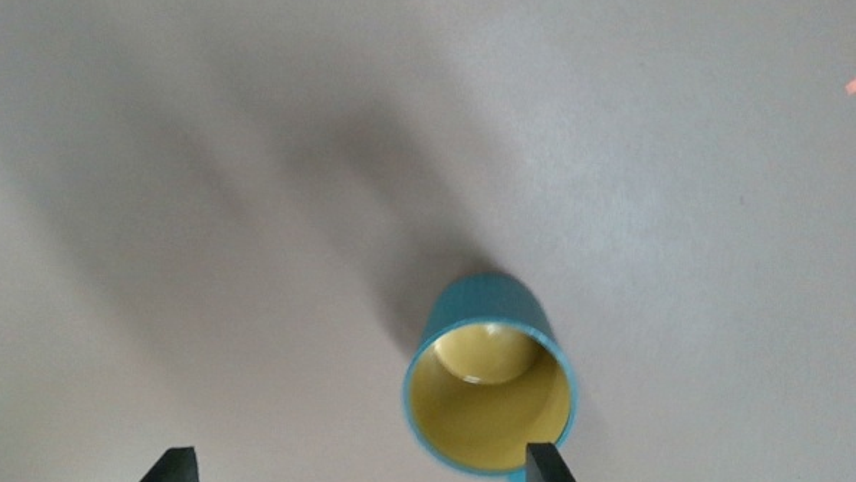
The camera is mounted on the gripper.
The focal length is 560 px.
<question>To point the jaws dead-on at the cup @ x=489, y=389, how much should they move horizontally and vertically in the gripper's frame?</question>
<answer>Right: 7 centimetres / down: 4 centimetres</answer>
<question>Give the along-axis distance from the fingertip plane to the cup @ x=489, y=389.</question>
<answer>Approx. 17 centimetres</answer>
